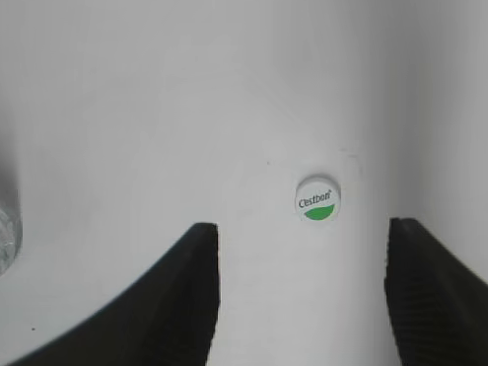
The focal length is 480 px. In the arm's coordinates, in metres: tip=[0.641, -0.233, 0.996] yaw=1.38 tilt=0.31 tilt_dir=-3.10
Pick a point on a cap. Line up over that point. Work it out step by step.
Cap: at (316, 196)
Spot straight below the gripper: (320, 154)
Offset right in the picture ≈ -0.002 m
Offset up in the picture ≈ -0.028 m
Picture right, in the arm's axes = (cos(yaw), sin(yaw)) = (cos(1.38), sin(1.38)) = (0.190, 0.982)
Picture up, in the arm's axes = (-sin(yaw), cos(yaw)) = (-0.982, 0.190)
Move = offset right · picture right + offset up · picture up = -0.002 · (0.190, 0.982) + (-0.028) · (-0.982, 0.190) = (0.027, -0.007) m
New position = tip + move = (0.641, -0.233) + (0.027, -0.007) = (0.668, -0.240) m
Length of the move = √(0.027² + (-0.007)²) = 0.028 m
Already lined up (within 0.02 m)? 0.028 ≥ 0.02, so no
